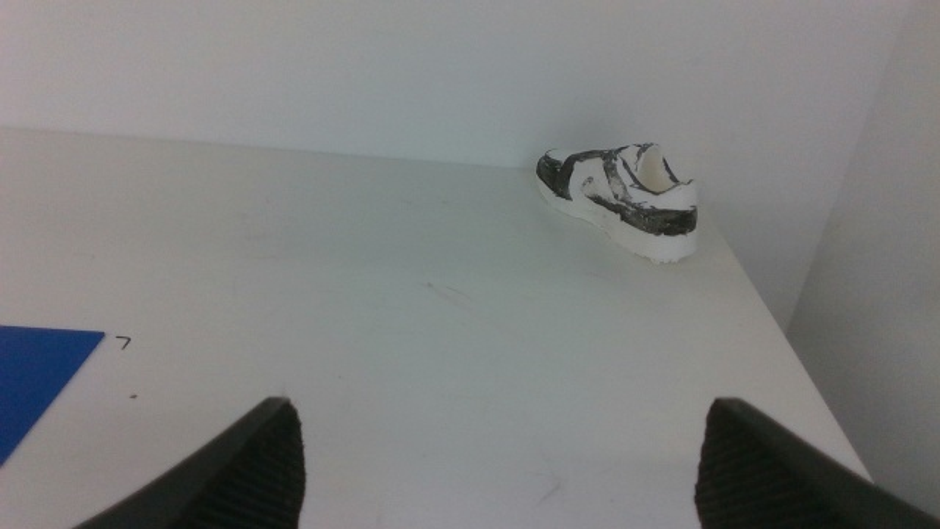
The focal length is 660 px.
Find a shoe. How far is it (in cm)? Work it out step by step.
Position in the image: (620, 197)
Edges: (601, 230), (652, 143)
Apparent size = √((652 − 601)² + (230 − 143)²) = 101 px
True size ≈ 8.2 cm
Distance = focal length × true size / apparent size = 660 × 8.2 / 101 = 53.6 cm
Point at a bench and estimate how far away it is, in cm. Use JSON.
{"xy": [439, 324], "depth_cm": 42.0}
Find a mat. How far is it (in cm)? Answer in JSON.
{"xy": [35, 373], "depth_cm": 35.1}
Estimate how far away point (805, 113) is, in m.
0.62
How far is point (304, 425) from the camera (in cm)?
33.7
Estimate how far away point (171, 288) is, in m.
0.43
